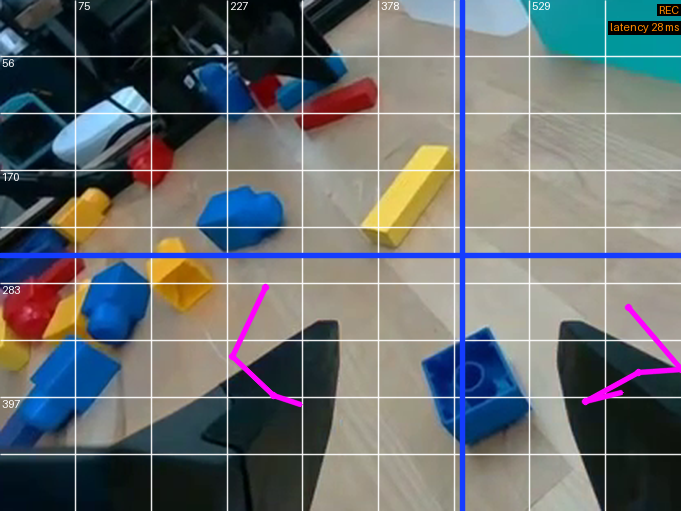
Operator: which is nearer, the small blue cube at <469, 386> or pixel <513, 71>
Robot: the small blue cube at <469, 386>
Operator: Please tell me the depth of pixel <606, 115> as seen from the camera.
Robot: about 286 millimeters
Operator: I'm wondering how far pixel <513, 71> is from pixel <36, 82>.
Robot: about 2510 millimeters
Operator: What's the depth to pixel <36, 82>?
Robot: about 2367 millimeters
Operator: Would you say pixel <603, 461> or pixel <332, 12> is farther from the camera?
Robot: pixel <332, 12>
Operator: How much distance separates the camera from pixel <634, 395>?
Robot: about 73 millimeters
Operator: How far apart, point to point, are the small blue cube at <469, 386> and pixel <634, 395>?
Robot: about 141 millimeters
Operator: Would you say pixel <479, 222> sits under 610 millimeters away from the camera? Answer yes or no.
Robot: yes
